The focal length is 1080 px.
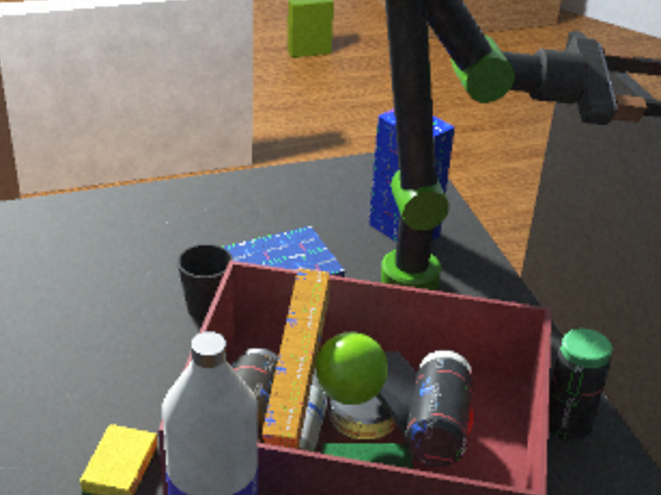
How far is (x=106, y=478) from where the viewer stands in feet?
3.870

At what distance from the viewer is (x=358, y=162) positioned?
5.838 feet

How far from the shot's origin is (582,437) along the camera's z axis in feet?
4.235

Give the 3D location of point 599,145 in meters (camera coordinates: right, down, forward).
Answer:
(0.435, -0.165, 1.759)

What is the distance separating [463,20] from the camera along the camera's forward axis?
1.294 metres

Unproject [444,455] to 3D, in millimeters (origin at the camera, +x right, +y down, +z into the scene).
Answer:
(119, 217, 1122)

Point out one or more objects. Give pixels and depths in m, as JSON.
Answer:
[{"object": "jar", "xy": [578, 384], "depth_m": 1.236}, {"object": "box", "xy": [298, 360], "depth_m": 1.167}, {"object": "bottle", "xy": [212, 472], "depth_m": 0.979}, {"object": "sponge", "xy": [119, 465], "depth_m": 1.196}]

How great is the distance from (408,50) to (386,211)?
36.1 cm

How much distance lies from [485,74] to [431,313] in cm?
30.3

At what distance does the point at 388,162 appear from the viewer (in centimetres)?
154.6

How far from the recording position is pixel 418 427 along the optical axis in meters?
1.114

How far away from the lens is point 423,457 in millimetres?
1129

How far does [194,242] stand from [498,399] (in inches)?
20.20

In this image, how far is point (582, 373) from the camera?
48.25 inches

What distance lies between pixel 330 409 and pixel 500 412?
0.698 ft
